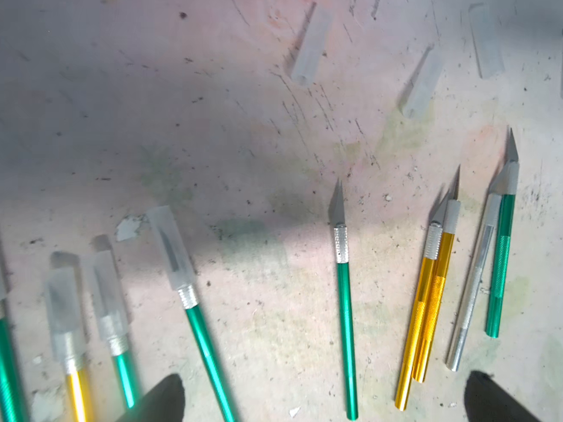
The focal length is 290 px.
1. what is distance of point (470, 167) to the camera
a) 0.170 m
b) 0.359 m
a
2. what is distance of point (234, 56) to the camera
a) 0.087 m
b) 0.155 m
b
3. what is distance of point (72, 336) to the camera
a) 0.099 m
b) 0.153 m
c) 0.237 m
b
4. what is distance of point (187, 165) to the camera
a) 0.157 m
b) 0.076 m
a
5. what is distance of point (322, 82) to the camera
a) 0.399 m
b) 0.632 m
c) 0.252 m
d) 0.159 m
d
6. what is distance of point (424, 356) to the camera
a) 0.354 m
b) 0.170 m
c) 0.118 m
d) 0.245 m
b
